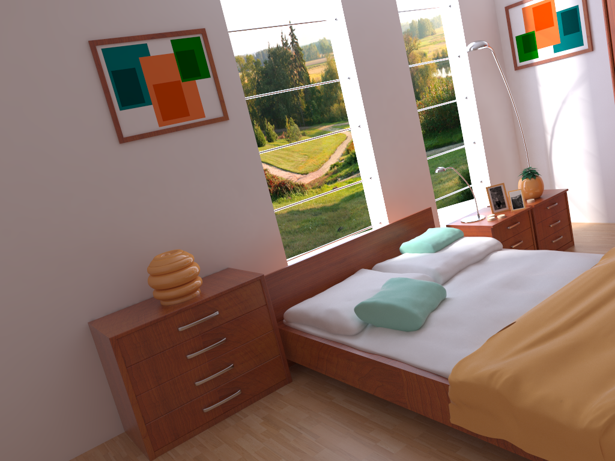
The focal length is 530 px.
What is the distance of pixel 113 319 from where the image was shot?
2605 millimetres

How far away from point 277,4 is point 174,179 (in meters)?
3.38

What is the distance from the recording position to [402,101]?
12.7ft

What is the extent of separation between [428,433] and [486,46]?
2.72 meters

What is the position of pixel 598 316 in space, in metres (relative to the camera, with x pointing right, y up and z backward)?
(1.13, -0.33, -2.06)

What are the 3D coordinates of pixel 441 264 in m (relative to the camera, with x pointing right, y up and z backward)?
(0.75, -0.19, -2.97)

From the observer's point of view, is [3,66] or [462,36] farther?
[462,36]

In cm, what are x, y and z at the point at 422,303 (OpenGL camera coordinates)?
(53, -34, -248)

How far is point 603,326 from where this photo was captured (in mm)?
1964

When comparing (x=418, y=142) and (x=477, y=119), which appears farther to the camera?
(x=477, y=119)

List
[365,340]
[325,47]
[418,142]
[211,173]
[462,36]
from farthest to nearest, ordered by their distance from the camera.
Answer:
[325,47], [462,36], [418,142], [211,173], [365,340]

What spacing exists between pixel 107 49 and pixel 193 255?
1.15 m

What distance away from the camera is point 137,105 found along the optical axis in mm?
2777

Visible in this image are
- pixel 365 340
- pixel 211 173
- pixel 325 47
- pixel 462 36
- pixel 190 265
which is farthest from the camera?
pixel 325 47

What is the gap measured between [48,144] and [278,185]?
328cm

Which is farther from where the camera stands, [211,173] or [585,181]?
[585,181]

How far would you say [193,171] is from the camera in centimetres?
296

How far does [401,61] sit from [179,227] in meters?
2.05

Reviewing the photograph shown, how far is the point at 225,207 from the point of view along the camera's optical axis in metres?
3.08

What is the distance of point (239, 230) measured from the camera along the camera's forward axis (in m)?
3.14

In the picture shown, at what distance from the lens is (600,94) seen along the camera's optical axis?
399 cm

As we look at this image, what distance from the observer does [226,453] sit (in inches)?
93.1

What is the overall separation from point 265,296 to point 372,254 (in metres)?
0.91
